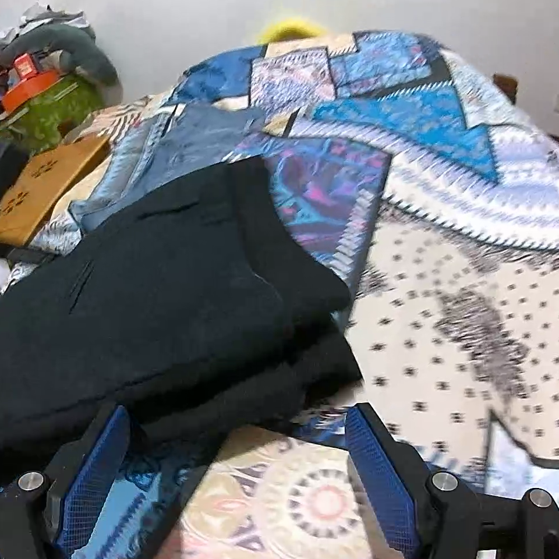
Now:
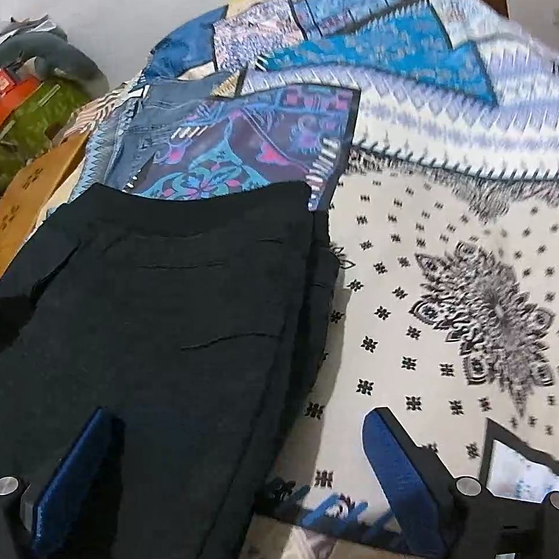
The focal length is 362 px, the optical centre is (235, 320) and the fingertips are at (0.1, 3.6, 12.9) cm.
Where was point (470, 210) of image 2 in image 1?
[470, 264]
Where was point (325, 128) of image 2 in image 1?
[362, 181]
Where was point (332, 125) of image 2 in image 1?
[368, 179]
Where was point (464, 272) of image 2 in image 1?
[467, 307]
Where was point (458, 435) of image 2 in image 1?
[466, 416]
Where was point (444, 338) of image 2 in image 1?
[457, 348]
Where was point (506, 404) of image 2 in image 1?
[498, 401]
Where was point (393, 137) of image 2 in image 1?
[415, 198]
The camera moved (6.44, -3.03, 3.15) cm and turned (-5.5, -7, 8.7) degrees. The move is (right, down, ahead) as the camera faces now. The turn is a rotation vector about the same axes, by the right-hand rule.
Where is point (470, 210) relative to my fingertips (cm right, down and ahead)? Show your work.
In image 1: (470, 264)
Lens distortion: too large to triangulate
Estimated depth ≈ 20.2 cm
Right of the camera ≈ 16.2 cm
Down from the camera ≈ -7.6 cm
From the fingertips = (right, down, depth) - fingertips = (16.2, -7.6, 20.2) - (0.1, 3.6, 12.9) = (16.1, -11.2, 7.3) cm
Would closing now pinch that exact spot? no
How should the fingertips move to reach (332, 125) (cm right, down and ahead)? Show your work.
In image 1: (368, 179)
Lens distortion: noticeable, but triangulation still works here
Corrected for the turn = (368, 179) rotated by (5.5, 7, -8.7) degrees = (400, 104)
Shift in x = 400 - 332 = 68 px
Pixels from centre = 400 - 235 = 165 px
Depth = (focal length * move right - pixels from centre * move ahead) / shift = (362 * 6.44 - 165 * 3.15) / 68 = (2331.28 - 519.75) / 68 = 1811.53 / 68 = 26.6 cm
Right of the camera ≈ 8.2 cm
Down from the camera ≈ -16.5 cm
From the fingertips = (right, down, depth) - fingertips = (8.2, -16.5, 26.6) - (0.1, 3.6, 12.9) = (8.1, -20.1, 13.7) cm
Would closing now pinch that exact spot? no
